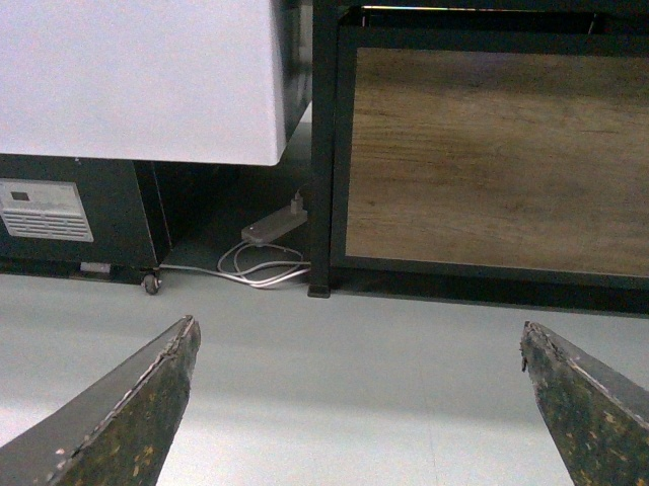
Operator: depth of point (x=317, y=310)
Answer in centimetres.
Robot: 89.4
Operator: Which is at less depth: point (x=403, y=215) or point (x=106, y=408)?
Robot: point (x=106, y=408)
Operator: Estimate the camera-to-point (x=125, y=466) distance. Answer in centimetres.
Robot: 7.0
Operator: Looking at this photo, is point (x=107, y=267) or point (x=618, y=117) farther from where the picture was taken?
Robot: point (x=107, y=267)
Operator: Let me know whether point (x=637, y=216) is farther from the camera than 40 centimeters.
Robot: yes
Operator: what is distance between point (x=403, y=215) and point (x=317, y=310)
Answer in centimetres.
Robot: 27.8
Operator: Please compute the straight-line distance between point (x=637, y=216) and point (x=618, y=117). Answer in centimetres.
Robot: 21.2
